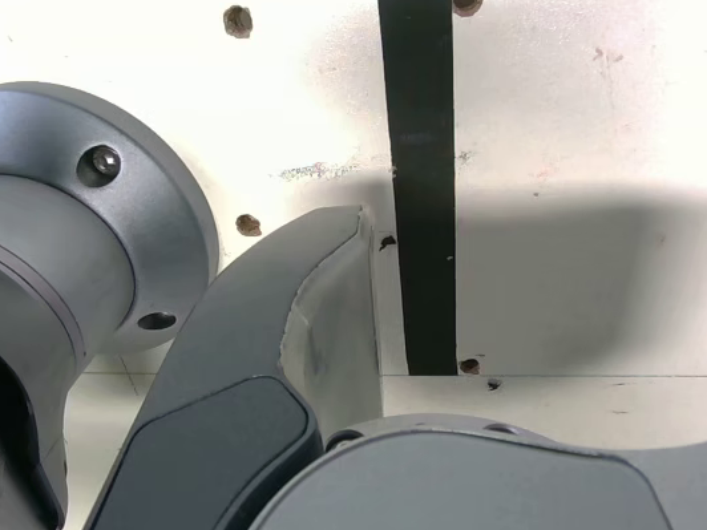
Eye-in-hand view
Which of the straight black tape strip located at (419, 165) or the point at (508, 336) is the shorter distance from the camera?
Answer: The straight black tape strip located at (419, 165)
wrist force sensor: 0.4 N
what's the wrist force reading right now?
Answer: 0.4 N
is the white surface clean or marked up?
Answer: It's marked up, with scuffs and several small holes.
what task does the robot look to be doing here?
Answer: unclear, no obvious task in view
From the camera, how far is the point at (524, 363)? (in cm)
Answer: 20.6 cm
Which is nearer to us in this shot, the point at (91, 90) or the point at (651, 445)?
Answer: The point at (91, 90)
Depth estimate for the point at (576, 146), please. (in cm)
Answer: 15.7 cm
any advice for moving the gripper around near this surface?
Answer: Go slowly and keep the fingertips from scraping the surface or catching in the holes.
